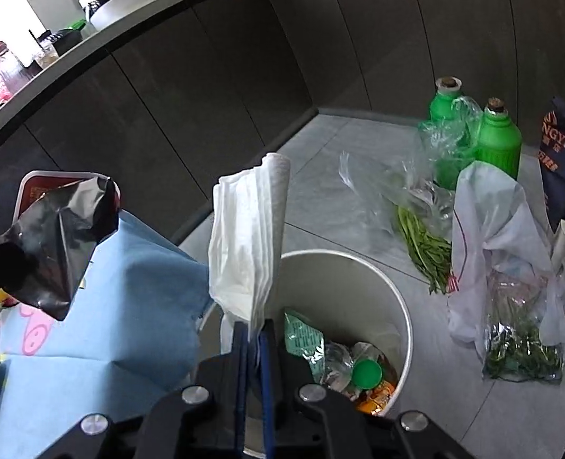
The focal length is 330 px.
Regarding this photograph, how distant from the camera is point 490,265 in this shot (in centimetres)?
63.7

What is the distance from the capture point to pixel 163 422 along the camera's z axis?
6.1 centimetres

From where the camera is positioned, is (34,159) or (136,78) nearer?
(34,159)

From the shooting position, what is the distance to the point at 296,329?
35.6cm

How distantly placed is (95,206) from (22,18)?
1604 mm

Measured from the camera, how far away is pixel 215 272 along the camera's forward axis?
0.442ft

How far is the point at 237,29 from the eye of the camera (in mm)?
1077

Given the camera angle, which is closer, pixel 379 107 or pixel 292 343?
pixel 292 343

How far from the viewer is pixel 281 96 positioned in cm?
133.9

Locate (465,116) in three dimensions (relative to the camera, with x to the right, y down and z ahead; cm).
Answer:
(41.5, -25.8, 62.0)

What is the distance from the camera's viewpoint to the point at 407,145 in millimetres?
1139

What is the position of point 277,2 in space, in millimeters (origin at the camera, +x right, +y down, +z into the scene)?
(3, -939, 1107)

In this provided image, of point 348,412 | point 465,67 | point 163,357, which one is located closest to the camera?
point 348,412

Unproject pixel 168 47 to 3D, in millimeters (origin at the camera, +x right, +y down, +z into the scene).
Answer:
(-368, -620, 923)

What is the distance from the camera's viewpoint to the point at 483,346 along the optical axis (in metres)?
0.568

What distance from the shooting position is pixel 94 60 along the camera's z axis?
770 mm

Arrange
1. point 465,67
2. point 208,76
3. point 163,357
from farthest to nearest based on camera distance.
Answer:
1. point 208,76
2. point 465,67
3. point 163,357

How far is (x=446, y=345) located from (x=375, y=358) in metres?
0.389

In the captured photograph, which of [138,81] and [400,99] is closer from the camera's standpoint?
[138,81]

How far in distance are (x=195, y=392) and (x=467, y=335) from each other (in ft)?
2.347

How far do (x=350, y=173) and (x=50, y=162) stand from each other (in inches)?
33.62

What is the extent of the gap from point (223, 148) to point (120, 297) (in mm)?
1055

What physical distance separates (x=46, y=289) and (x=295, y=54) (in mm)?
1444
